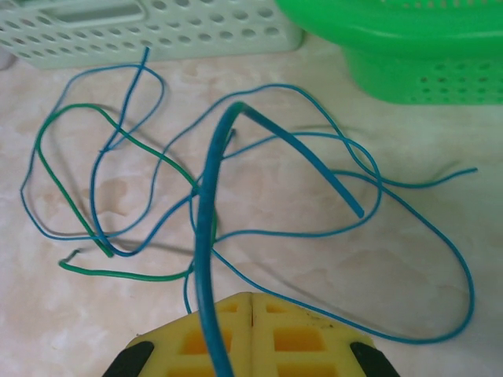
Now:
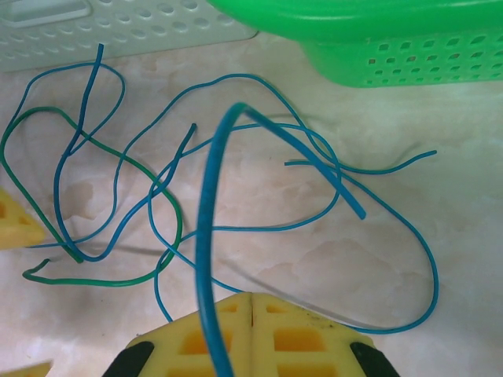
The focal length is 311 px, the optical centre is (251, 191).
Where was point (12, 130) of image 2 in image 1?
[48, 124]
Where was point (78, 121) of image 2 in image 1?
[117, 119]
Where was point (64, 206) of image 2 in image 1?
[97, 201]
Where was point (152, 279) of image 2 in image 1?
[183, 278]
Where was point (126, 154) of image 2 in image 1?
[164, 154]
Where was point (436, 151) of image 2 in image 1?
[476, 170]
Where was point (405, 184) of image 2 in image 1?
[442, 200]
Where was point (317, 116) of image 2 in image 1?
[357, 129]
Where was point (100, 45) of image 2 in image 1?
[147, 49]
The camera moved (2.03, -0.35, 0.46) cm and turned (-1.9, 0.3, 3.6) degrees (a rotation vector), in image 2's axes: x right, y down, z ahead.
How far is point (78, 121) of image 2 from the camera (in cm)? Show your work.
Same point in image 1: (117, 119)
Lens distortion: small
With the camera's turn undone = (117, 119) rotated by (1.9, -0.3, -3.6) degrees = (109, 117)
Parallax in x = 109 - 78 = 31 px
Pixels from centre = 109 - 251 = -142 px
Depth = (focal length * move right - pixels from centre * move ahead) / parallax = (311 * 2.03 - (-142) * 0.46) / 31 = (631.33 - (-65.32)) / 31 = 696.65 / 31 = 22.5 cm
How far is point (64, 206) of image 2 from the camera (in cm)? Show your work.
Same point in image 1: (97, 201)
Lens distortion: small
With the camera's turn undone = (97, 201) rotated by (1.9, -0.3, -3.6) degrees = (96, 200)
Parallax in x = 96 - 64 = 32 px
Pixels from centre = 96 - 251 = -155 px
Depth = (focal length * move right - pixels from centre * move ahead) / parallax = (311 * 2.03 - (-155) * 0.46) / 32 = (631.33 - (-71.3)) / 32 = 702.63 / 32 = 22.0 cm
